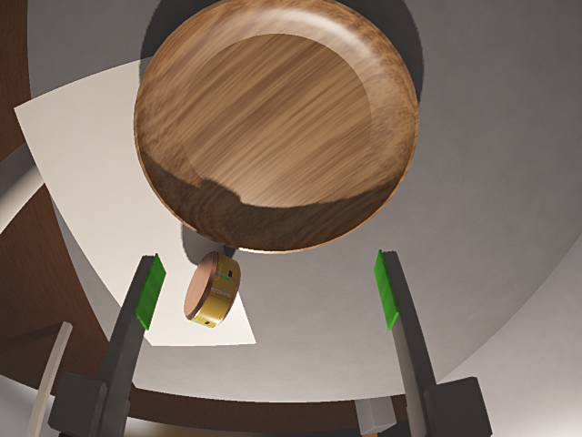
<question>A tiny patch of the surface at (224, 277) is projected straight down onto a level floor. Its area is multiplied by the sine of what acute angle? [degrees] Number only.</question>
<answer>16</answer>
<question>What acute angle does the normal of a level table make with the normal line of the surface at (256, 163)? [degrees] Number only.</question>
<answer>0</answer>
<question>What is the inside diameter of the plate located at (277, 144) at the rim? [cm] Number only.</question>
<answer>23.9</answer>
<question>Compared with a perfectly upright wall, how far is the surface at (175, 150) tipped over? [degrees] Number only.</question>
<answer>68</answer>
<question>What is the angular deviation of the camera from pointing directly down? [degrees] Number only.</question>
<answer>38</answer>
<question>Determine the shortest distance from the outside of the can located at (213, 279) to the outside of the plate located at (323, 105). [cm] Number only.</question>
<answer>1.9</answer>
